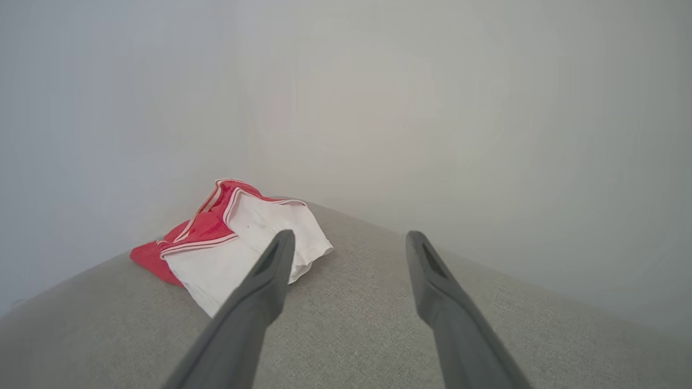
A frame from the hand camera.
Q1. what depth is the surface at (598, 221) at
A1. About 38.0 cm.

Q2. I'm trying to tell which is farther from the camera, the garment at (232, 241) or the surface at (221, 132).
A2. The surface at (221, 132) is deeper.

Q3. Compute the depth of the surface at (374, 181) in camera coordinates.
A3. The surface at (374, 181) sits about 63.9 cm away.

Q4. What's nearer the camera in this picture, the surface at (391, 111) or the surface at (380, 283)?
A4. the surface at (380, 283)

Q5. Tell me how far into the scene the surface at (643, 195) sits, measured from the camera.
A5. Close to 34.0 cm.

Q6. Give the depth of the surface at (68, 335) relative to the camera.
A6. 30.5 cm.

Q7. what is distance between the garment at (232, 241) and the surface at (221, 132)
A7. Around 66.6 cm, point to point.

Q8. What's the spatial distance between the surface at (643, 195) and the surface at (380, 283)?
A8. The distance is about 35.1 cm.

